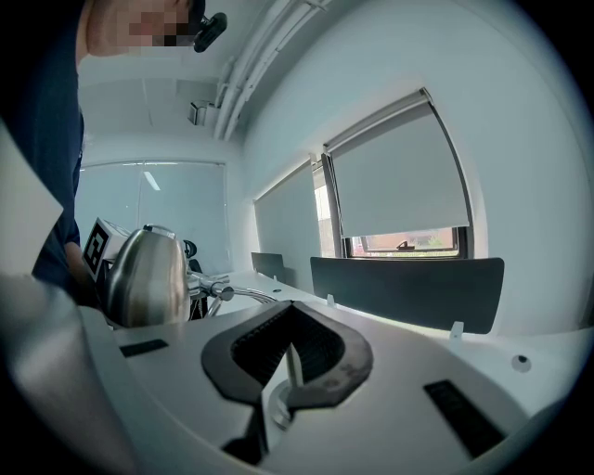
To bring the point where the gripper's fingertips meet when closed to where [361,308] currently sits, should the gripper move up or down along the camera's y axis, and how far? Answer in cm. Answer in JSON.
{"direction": "down", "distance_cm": 27.5}

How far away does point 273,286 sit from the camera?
3.754 ft

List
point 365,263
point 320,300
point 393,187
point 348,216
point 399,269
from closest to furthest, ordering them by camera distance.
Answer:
point 399,269 → point 365,263 → point 393,187 → point 320,300 → point 348,216

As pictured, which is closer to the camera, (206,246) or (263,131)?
(263,131)

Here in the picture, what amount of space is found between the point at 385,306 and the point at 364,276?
0.15 meters

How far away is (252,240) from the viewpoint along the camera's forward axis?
2.06 m

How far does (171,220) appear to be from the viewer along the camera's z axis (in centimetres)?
144.3

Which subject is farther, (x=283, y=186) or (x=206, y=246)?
(x=206, y=246)

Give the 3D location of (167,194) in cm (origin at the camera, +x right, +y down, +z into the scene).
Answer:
(-168.9, -52.7, 142.2)

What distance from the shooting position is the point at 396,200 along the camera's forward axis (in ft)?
2.04

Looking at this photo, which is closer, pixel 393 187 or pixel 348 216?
pixel 393 187

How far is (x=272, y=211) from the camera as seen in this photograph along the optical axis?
159.9 cm

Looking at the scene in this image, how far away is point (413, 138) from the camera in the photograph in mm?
495

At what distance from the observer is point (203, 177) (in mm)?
1712

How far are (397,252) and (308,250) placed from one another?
69.1cm

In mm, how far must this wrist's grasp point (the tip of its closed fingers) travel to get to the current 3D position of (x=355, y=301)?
598

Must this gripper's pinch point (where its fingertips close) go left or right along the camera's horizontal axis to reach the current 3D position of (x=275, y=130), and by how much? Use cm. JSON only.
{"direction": "left", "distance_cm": 19.8}

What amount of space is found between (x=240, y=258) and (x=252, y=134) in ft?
5.92

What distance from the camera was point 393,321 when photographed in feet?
1.38

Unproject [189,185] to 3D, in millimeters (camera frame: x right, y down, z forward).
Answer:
(-1460, -680, 1600)

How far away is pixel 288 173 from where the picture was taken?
131.8cm

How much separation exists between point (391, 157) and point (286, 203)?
0.96m

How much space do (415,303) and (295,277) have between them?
103.6 cm

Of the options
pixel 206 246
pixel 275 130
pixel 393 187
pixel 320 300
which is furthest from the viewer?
pixel 206 246

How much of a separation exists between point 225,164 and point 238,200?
61.5cm

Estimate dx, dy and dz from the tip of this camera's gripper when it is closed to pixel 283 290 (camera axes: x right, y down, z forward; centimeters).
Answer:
(-8.6, 37.1, 89.6)

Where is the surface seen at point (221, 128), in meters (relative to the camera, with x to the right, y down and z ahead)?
(-1.093, -1.555, 1.620)
